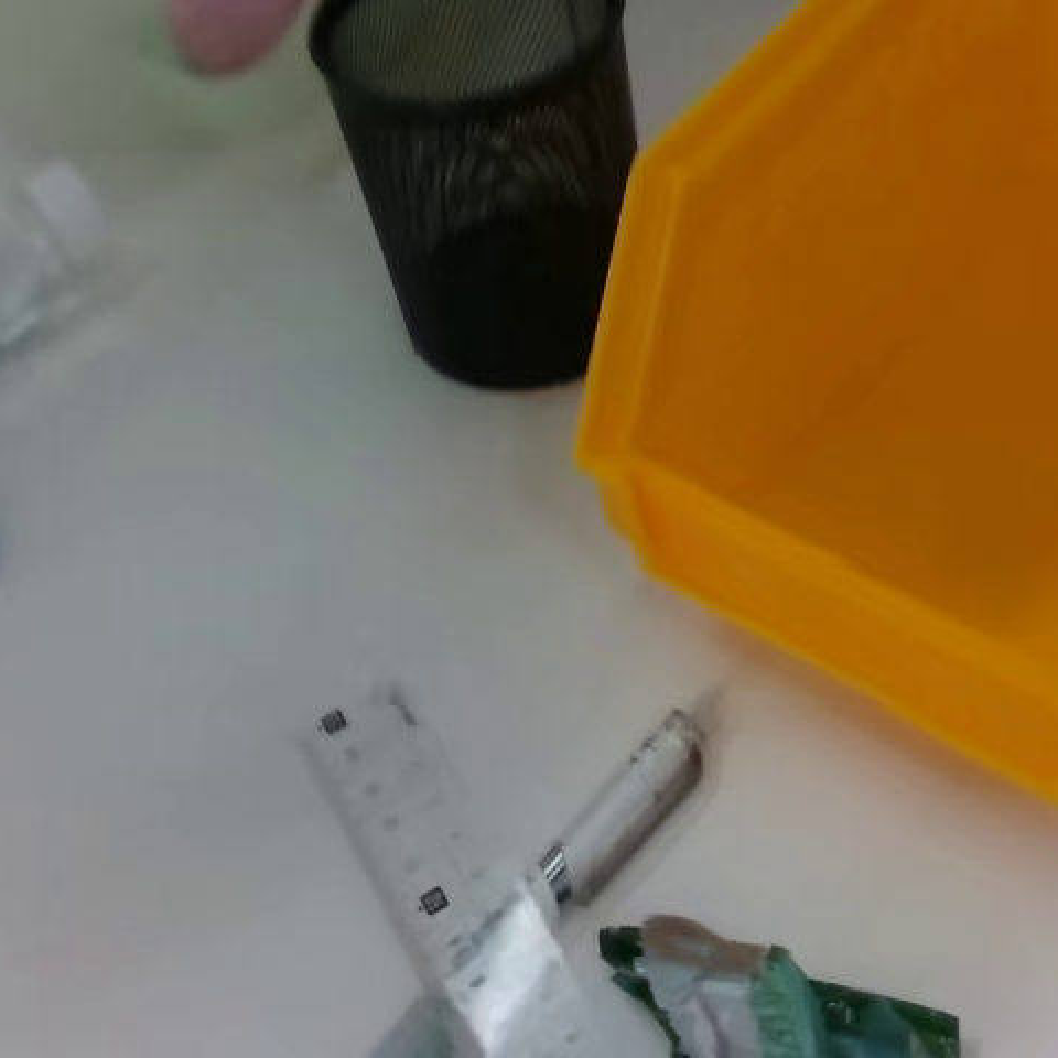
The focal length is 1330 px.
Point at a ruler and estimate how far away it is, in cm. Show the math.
Pixel: (474, 920)
Opposite edges: (390, 918), (503, 864)
Apparent size = sqrt((503 - 390)**2 + (918 - 864)**2) = 125 px
Physical size ~ 2.9 cm
Distance = focal length * physical size / apparent size = 1330 * 2.9 / 125 = 30.9 cm
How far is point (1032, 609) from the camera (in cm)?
33.5
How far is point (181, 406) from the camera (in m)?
0.43
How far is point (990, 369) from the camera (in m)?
0.39
